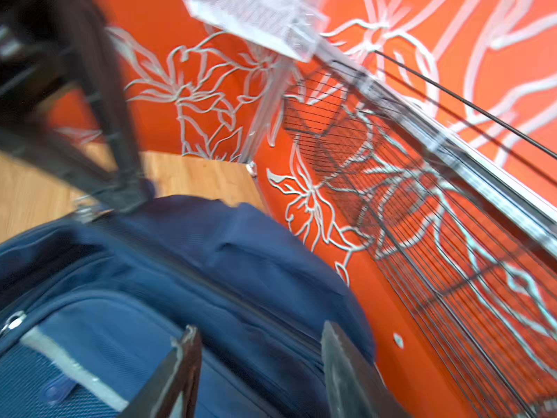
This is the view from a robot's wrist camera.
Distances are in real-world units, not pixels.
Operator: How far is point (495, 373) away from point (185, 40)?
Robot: Roughly 775 millimetres.
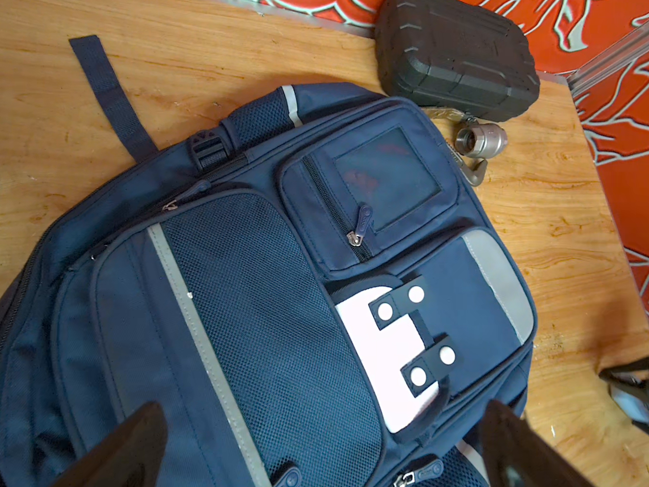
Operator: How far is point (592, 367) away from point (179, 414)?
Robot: Roughly 553 millimetres.
